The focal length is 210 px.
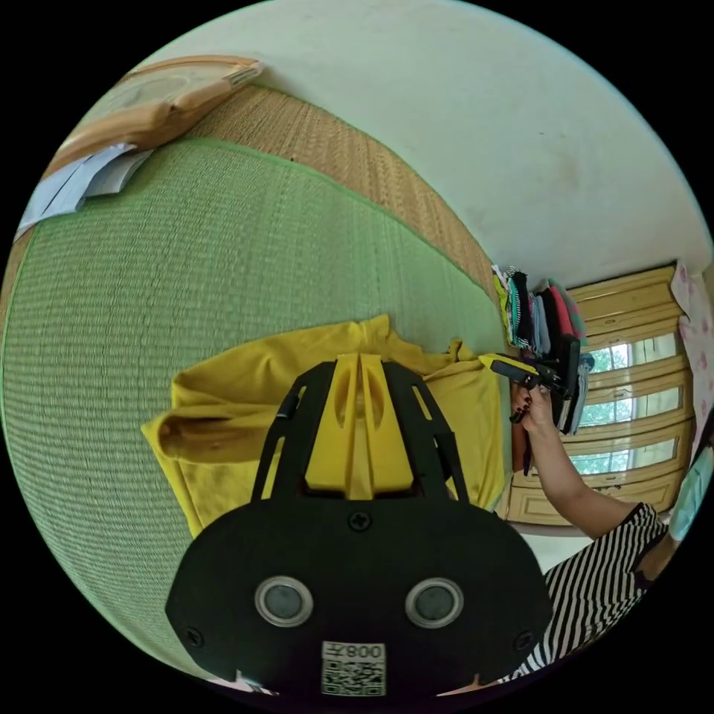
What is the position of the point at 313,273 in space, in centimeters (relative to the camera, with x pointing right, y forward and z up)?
(-3.9, 16.7, 7.6)

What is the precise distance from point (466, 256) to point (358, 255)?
0.412m

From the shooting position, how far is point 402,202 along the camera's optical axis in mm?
289

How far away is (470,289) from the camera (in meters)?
0.427

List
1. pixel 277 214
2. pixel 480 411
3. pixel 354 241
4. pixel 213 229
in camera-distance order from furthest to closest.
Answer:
pixel 480 411
pixel 354 241
pixel 277 214
pixel 213 229

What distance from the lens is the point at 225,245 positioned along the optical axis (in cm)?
12.0

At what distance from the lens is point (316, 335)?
0.160 m

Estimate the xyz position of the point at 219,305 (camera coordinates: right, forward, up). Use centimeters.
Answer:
(-9.3, 11.7, 3.8)

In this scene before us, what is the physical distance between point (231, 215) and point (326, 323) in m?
0.122

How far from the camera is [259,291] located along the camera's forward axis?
5.38 inches

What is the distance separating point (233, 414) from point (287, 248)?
0.442 feet

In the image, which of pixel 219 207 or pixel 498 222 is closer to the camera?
pixel 219 207

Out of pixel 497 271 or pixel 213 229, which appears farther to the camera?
pixel 497 271

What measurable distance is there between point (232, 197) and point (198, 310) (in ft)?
0.341

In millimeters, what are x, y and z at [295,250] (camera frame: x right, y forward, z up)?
(-54, 158, 95)

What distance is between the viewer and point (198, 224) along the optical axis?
0.345 ft

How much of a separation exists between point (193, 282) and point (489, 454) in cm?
53.6

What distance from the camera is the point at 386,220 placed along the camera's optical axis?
0.247 meters

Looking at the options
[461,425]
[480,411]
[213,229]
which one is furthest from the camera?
[480,411]

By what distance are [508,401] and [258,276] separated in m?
0.702

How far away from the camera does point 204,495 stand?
0.090 meters

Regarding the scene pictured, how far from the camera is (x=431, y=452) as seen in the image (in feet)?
0.226

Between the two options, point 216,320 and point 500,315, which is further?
point 500,315
